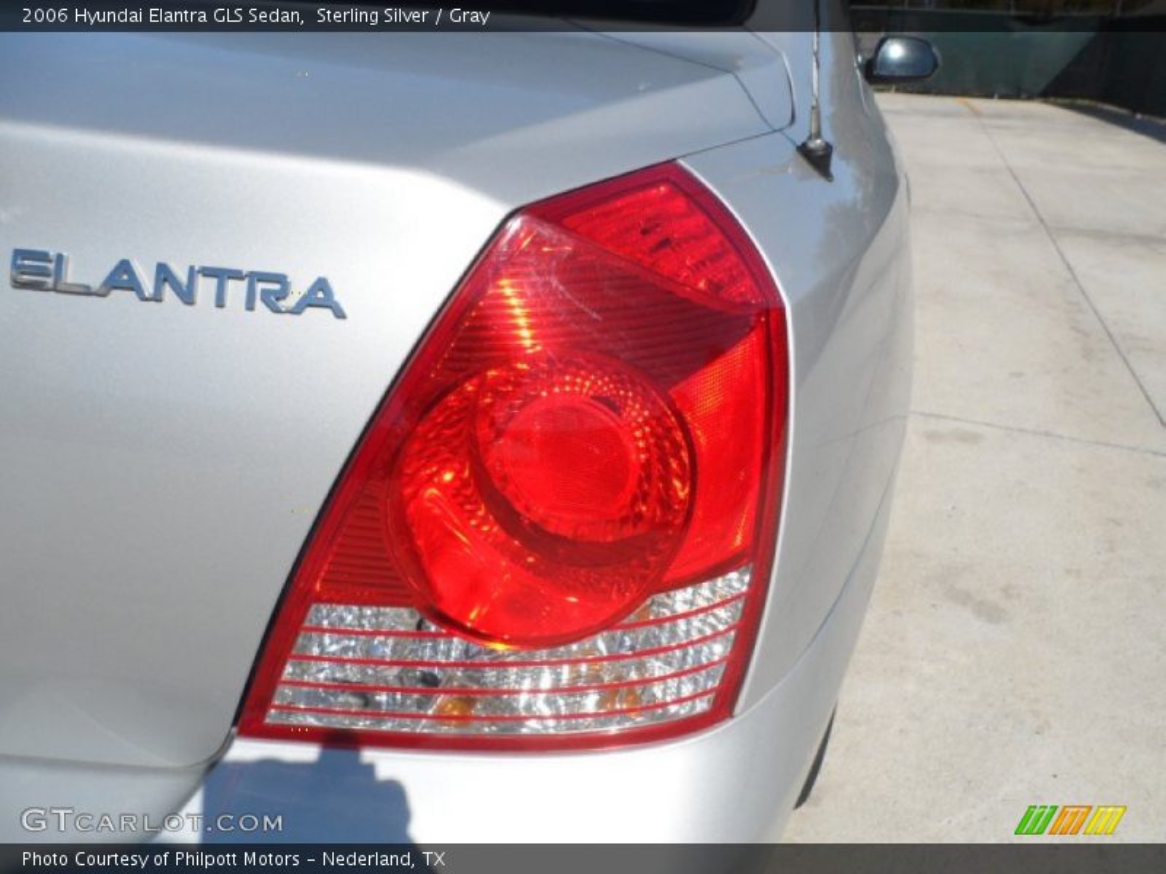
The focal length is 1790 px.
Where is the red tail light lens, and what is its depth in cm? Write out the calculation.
Pixel: (556, 493)
Edges: (389, 742), (735, 222)
Size in pixels = √((735 − 389)² + (742 − 222)²) = 625 px
Actual size ≈ 38.3 cm
Distance = focal length × actual size ÷ size in pixels = 1790 × 38.3 ÷ 625 = 109.7 cm
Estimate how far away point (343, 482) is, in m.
1.064
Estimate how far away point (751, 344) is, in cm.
110.1
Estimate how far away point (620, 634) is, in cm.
112.6
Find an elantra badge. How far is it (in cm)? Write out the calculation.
Pixel: (172, 281)
Edges: (12, 270), (338, 302)
Size in pixels = √((338 − 12)² + (302 − 270)²) = 328 px
Actual size ≈ 18.8 cm
Distance = focal length × actual size ÷ size in pixels = 1790 × 18.8 ÷ 328 = 102.6 cm
